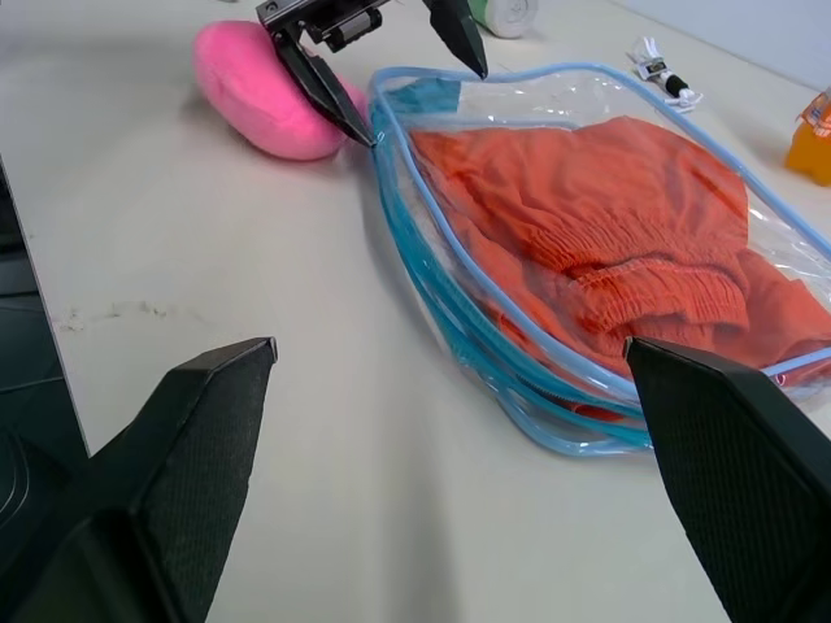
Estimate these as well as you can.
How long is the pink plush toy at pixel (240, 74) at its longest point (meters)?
About 0.087 m.
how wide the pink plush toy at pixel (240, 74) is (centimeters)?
About 4.1 cm.
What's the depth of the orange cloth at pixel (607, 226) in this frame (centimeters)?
About 23.7 cm.
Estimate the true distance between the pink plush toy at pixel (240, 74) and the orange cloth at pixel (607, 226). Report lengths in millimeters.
About 201 mm.
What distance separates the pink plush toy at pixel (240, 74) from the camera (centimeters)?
About 26.6 cm.
